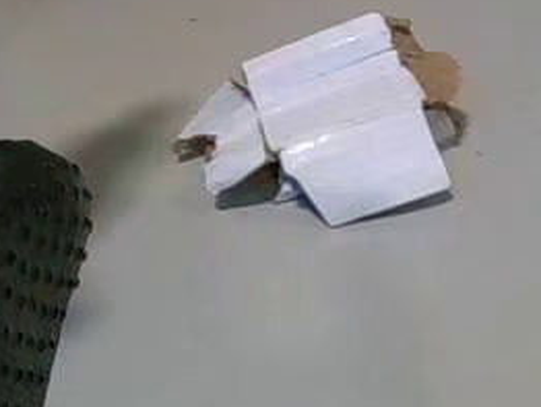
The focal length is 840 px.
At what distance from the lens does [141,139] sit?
0.326m

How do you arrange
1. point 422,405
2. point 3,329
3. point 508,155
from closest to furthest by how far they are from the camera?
point 3,329 < point 422,405 < point 508,155

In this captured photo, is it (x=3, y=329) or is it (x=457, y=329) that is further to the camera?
(x=457, y=329)

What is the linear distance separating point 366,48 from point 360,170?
0.057 metres

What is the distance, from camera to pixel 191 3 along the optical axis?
428 mm

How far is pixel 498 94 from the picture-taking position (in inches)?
11.86

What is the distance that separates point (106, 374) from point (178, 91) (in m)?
0.152

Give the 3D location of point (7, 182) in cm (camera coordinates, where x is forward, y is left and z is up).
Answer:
(8.7, 2.7, 0.2)

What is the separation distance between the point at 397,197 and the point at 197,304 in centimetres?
6.8

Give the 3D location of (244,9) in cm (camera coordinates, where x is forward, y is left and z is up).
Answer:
(40.9, 1.3, 9.6)

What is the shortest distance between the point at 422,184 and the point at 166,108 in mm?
129

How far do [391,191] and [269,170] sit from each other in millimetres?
48

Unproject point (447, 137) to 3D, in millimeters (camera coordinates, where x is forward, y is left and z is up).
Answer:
(282, -60, 22)

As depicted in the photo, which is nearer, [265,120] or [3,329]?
[3,329]

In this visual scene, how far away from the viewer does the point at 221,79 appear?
354 mm

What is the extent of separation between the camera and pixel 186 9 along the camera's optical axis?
423 millimetres

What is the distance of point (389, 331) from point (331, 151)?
6.2cm

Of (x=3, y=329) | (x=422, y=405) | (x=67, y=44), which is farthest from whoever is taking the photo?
(x=67, y=44)

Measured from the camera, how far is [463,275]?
0.231 metres

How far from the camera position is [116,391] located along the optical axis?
0.226 m

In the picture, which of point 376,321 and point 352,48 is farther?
point 352,48

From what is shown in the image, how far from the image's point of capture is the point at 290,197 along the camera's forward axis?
27.4cm

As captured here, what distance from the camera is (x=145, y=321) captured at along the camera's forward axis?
245mm
